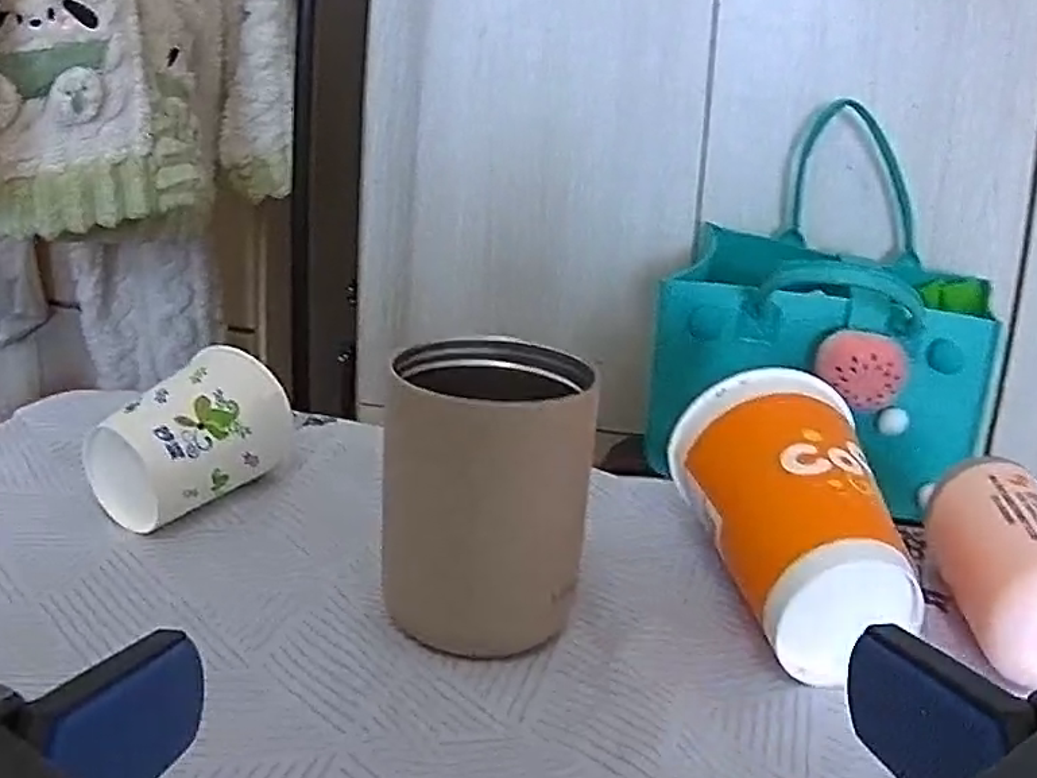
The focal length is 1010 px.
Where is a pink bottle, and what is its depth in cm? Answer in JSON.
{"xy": [1024, 571], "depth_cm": 34.8}
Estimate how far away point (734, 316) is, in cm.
82.2
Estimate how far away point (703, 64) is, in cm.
94.4
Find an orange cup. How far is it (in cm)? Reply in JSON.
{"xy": [794, 523], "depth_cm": 36.4}
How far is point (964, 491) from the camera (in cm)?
41.2
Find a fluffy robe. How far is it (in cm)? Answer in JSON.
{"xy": [12, 51], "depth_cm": 69.2}
